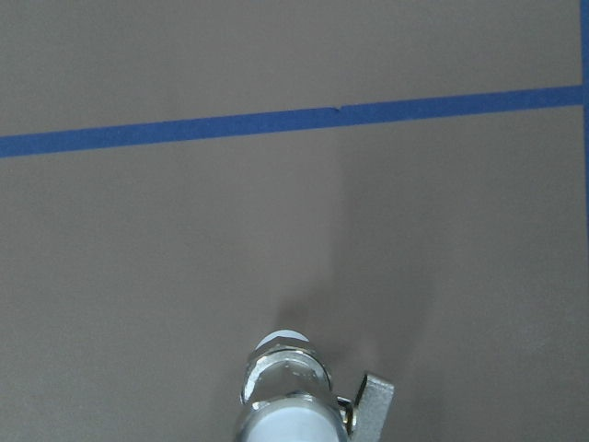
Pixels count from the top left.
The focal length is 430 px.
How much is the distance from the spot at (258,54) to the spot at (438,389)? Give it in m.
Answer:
Around 0.203 m
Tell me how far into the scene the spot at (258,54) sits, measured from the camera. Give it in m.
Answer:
Around 0.214 m
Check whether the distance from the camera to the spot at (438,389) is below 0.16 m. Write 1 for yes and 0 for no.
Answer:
0
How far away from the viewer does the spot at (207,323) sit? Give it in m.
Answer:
Around 0.227 m
